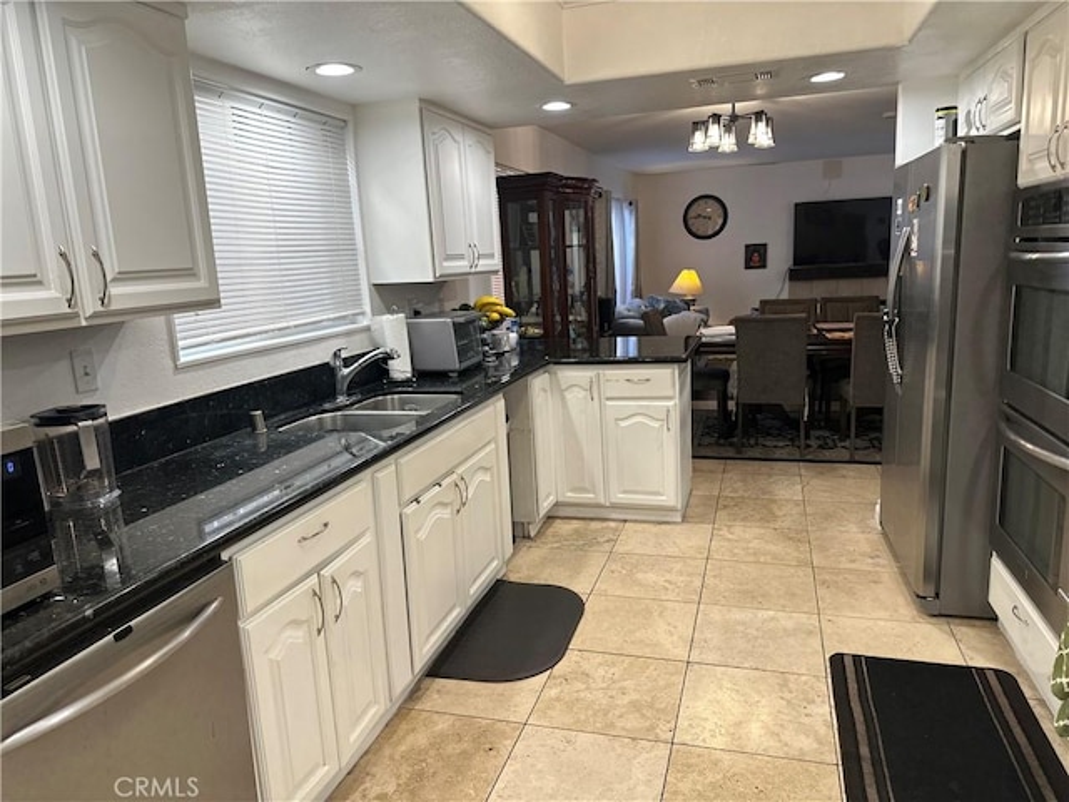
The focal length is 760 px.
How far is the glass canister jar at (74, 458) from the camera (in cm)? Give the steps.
Edge pixels: (66, 405), (82, 505)
Physical span ≈ 23.2 cm
Span in pixels = √((82 - 66)² + (505 - 405)²) = 101 px
Distance from the camera = focal length × physical span / span in pixels = 760 × 23.2 / 101 = 174.6 cm
